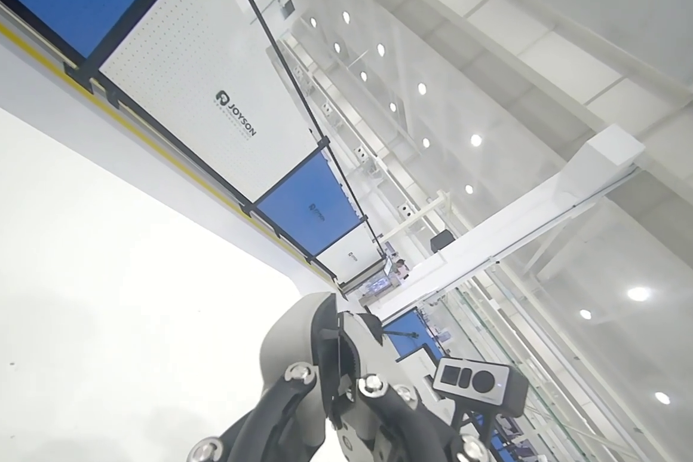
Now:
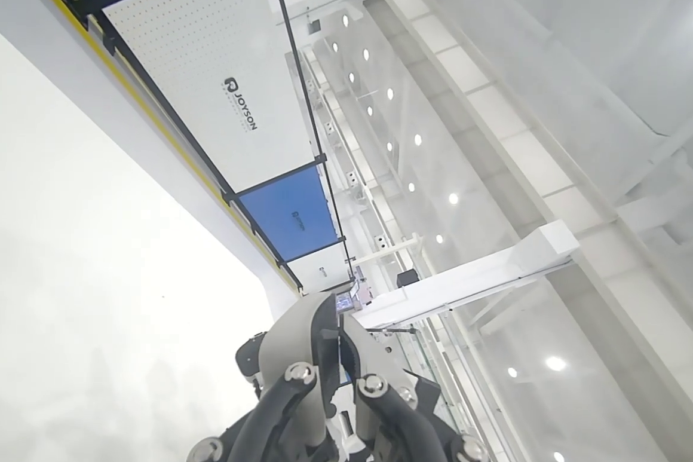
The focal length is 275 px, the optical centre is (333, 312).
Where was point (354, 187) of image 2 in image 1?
[365, 162]
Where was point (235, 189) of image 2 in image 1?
[252, 199]
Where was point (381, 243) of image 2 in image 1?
[406, 212]
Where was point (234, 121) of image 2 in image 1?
[234, 133]
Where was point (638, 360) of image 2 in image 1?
out of view
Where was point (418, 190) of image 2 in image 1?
[434, 143]
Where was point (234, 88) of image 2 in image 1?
[226, 100]
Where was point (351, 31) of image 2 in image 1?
out of view
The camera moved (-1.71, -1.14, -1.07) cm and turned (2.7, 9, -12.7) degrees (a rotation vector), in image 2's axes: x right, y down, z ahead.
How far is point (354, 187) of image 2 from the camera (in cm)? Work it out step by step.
Same point in image 1: (365, 162)
Lens distortion: small
Corrected for the turn = (365, 162) rotated by (-2.7, -9, 12.7) degrees = (351, 186)
Shift in x = 351 - 354 = -3 px, too small to triangulate
Depth by eye ≈ 697.1 cm
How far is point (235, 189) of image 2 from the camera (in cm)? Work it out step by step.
Same point in image 1: (252, 199)
Lens distortion: small
Corrected for the turn = (252, 199) rotated by (-2.7, -9, 12.7) degrees = (232, 188)
Shift in x = 232 - 235 = -3 px, too small to triangulate
Depth by eye ≈ 281.1 cm
